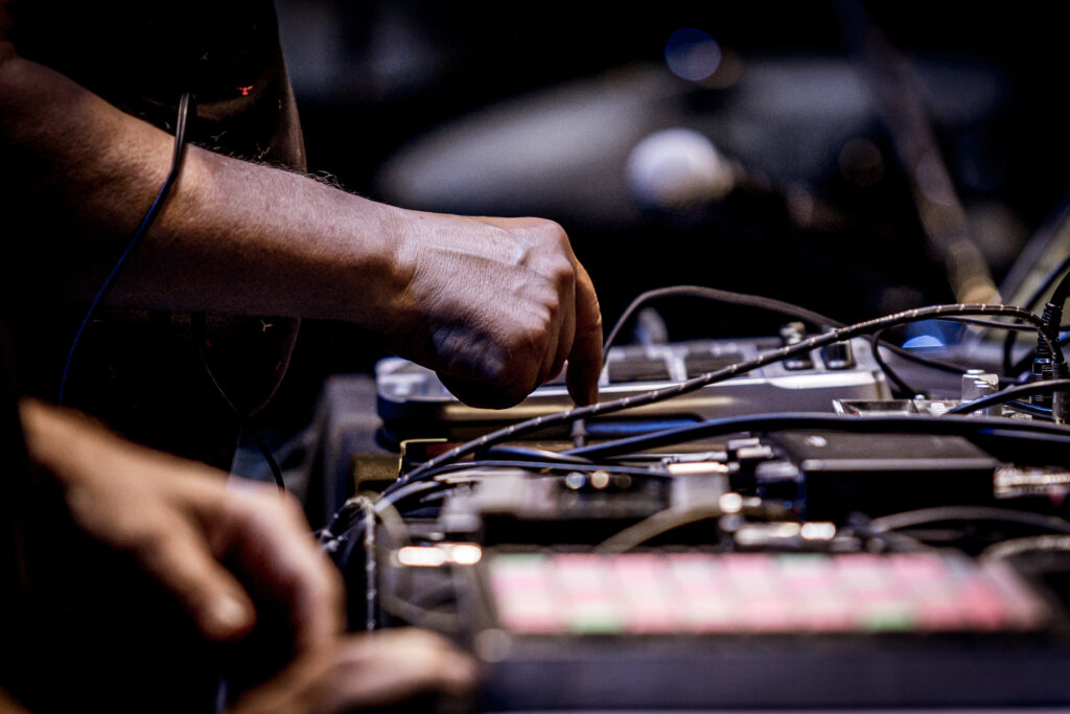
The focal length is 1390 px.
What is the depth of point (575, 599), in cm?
59.2
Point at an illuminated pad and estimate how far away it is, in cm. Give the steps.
Location: (757, 595)
Opposite edges: (491, 591), (1048, 608)
Span in the image = sqrt((1048 - 491)^2 + (608 - 591)^2) = 557 px
True span ≈ 24.0 cm
Distance = focal length * true span / span in the image = 1390 * 24.0 / 557 = 59.9 cm
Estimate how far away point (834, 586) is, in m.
0.606
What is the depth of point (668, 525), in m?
0.749
